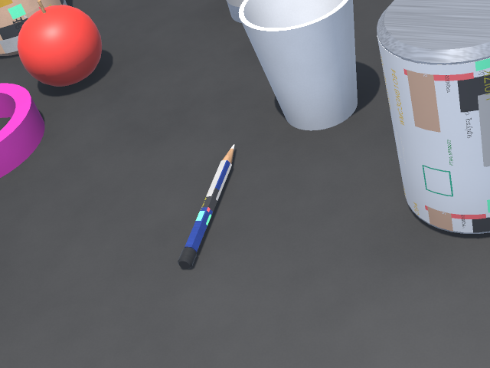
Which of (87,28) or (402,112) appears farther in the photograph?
(87,28)

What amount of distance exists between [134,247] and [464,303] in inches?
7.51

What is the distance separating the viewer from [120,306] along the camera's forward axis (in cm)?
42.1

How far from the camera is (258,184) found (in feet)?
1.535

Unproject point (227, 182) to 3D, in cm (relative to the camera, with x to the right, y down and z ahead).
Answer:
(-1.1, -0.1, 47.7)

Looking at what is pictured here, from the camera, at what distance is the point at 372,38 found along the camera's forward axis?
21.95 inches

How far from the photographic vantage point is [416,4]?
0.361 metres

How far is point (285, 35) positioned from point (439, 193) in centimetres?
12.9

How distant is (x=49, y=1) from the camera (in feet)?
2.229

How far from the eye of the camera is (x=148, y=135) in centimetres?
53.9

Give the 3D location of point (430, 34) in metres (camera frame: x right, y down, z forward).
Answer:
(0.081, -0.065, 0.338)

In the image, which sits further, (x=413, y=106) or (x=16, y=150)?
(x=16, y=150)

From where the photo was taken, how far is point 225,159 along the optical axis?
48.3 cm

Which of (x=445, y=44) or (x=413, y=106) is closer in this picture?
(x=445, y=44)

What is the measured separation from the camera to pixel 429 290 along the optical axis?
0.374 m

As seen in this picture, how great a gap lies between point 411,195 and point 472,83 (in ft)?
0.283

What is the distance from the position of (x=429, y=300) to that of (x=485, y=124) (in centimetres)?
8.7

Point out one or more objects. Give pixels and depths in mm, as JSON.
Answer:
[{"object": "pencil", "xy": [206, 212], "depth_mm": 449}]
